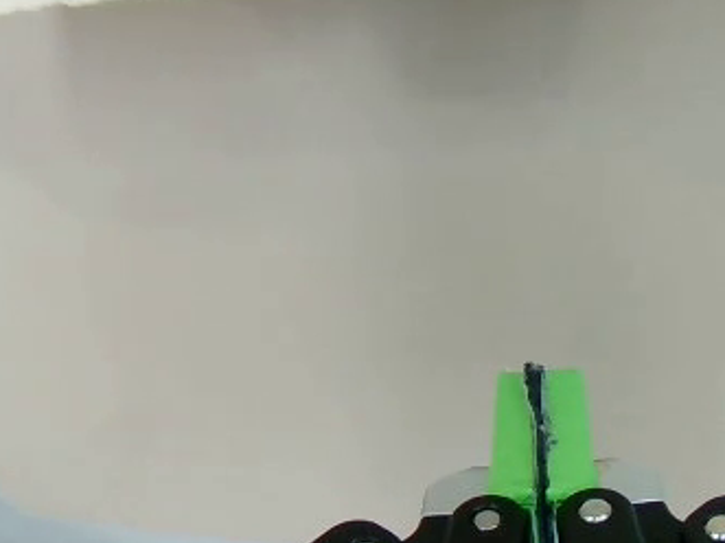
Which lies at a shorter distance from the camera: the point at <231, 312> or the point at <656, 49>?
In this photo, of the point at <231, 312> and the point at <656, 49>, the one closer to the camera is the point at <656, 49>.

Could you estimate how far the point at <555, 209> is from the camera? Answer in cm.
The camera is separated from the point at <555, 209> by 39.0 cm.

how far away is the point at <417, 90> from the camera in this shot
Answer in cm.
Seen from the camera, the point at <417, 90> lies at a depth of 37.5 cm.

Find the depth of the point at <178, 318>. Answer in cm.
The point at <178, 318> has a depth from the camera of 44.7 cm.

